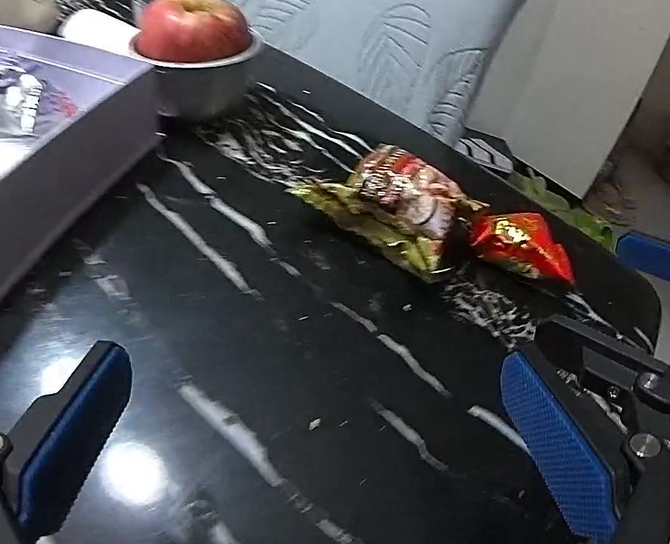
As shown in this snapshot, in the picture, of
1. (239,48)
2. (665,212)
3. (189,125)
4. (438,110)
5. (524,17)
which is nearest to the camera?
(239,48)

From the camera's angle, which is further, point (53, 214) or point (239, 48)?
point (239, 48)

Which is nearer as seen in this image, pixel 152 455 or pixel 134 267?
pixel 152 455

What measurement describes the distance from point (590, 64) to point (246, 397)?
1524 millimetres

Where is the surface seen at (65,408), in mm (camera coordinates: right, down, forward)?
(-54, 29, 80)

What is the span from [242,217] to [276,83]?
0.537ft

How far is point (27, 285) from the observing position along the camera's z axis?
7.90 inches

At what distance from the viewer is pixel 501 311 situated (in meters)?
0.251

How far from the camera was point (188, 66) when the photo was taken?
10.02 inches

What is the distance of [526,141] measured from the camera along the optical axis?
1522 millimetres

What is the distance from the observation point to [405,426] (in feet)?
0.651

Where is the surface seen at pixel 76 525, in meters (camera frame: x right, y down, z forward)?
(-0.097, 0.102, 0.141)

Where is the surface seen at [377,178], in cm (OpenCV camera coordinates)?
(2.2, -4.7, 23.4)

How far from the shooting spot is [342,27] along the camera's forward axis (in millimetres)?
470

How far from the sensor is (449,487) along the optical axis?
18.3 cm

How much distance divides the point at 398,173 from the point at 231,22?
0.500 feet

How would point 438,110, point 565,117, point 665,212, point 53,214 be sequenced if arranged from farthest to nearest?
1. point 665,212
2. point 565,117
3. point 438,110
4. point 53,214

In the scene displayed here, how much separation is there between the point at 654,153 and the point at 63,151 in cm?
268.7

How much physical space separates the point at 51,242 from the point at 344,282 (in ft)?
0.528

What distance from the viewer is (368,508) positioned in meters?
0.172

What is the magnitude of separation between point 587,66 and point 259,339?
149.8 cm

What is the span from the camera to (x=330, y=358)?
214mm

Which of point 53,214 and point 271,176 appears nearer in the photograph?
point 53,214
